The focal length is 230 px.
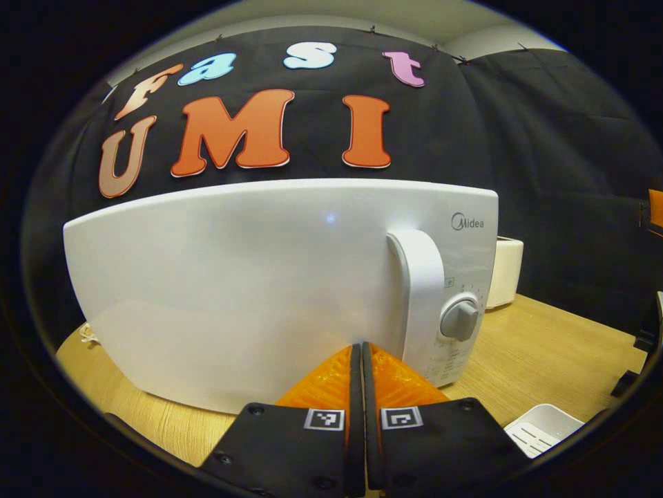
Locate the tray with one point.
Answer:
(543, 427)

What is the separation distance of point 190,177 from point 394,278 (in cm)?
67.3

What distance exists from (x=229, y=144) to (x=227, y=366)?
643 millimetres

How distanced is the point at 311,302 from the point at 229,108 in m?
0.720

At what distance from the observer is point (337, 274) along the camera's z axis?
13.2cm

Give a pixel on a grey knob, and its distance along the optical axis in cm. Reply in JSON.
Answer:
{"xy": [460, 319], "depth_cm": 14.4}

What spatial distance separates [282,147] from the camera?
573 millimetres

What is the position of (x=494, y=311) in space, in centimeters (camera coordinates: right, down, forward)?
(35.2, 15.6, 36.7)

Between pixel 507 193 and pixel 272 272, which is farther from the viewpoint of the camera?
pixel 507 193

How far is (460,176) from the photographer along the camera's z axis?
0.665m

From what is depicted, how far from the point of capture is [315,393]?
0.267 ft

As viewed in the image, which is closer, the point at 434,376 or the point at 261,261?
the point at 261,261

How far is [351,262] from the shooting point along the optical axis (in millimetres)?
132

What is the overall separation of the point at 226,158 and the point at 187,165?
0.135 metres

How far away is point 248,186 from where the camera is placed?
0.118 meters

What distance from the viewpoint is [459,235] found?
0.457 feet

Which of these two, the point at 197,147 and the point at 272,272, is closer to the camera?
the point at 272,272

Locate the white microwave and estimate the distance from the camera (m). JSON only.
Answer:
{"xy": [242, 290], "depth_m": 0.127}

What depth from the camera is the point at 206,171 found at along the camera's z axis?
54.7 centimetres

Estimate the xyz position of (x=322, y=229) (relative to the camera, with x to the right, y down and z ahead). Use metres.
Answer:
(-0.005, -0.013, 0.126)
